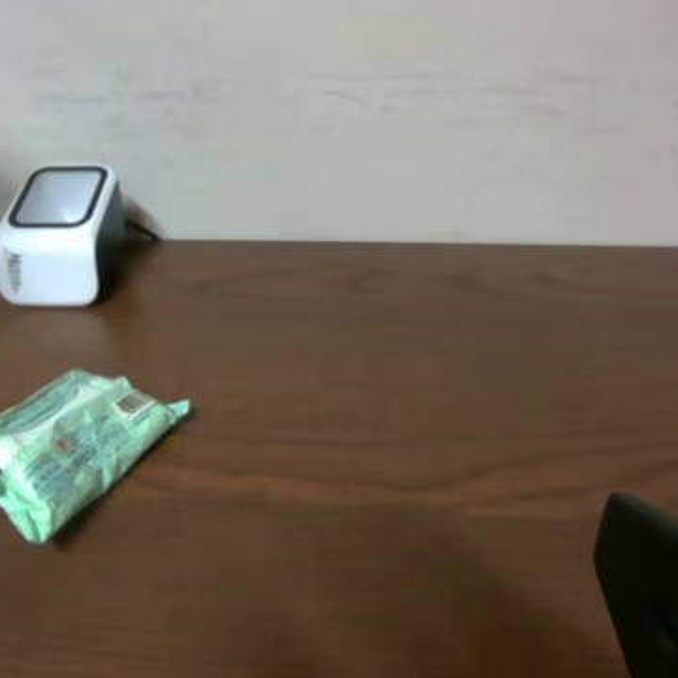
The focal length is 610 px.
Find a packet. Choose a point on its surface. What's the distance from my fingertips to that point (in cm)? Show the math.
Where the fingertips would meet: pixel (272, 561), depth ~ 9.5 cm
Packet: pixel (55, 451), depth ~ 30.5 cm
Ahead = object depth - fingertip depth = 30.5 - 9.5 = 21.0 cm
Right of the fingertips ~ -10.9 cm
Down from the fingertips ~ 2.3 cm
Distance = sqrt(ahead**2 + right**2 + down**2) = sqrt(21.0**2 + (-10.9)**2 + 2.3**2) = 23.8 cm
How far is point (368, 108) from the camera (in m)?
0.544
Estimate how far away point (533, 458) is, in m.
0.338
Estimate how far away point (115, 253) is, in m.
0.552
